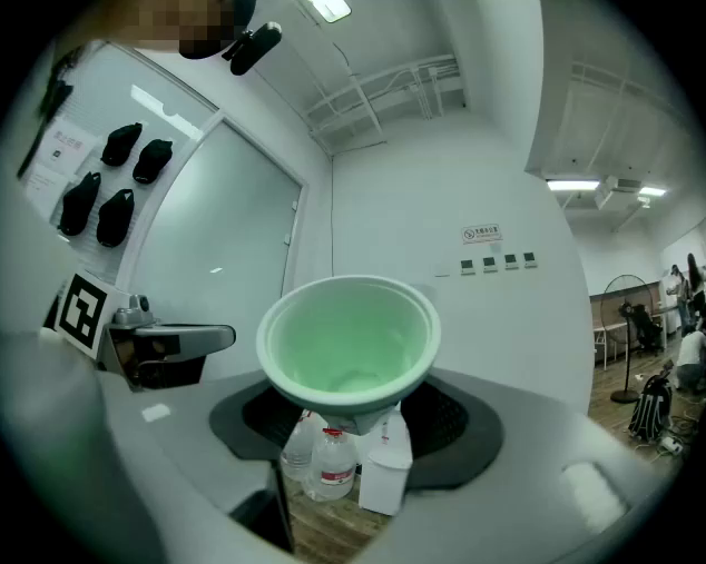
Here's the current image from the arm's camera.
> Does the spot at <316, 217> sit beyond the 280 centimetres mark from the camera?
[A] No
[B] Yes
A
> camera to the spot at <444, 213> distance pls
[A] 196.6 centimetres
[B] 106.7 centimetres
B
> Which is closer to where the photo was taken from, the spot at <314, 226> or the spot at <432, 205>?
[A] the spot at <432, 205>
[B] the spot at <314, 226>
A
> Given 60 centimetres, is the spot at <354, 247> nearer the camera than that?
[A] No
[B] Yes
A
> Which of the spot at <460, 239> and the spot at <488, 337> is at the greater distance from the camera?
[A] the spot at <460, 239>
[B] the spot at <488, 337>
A
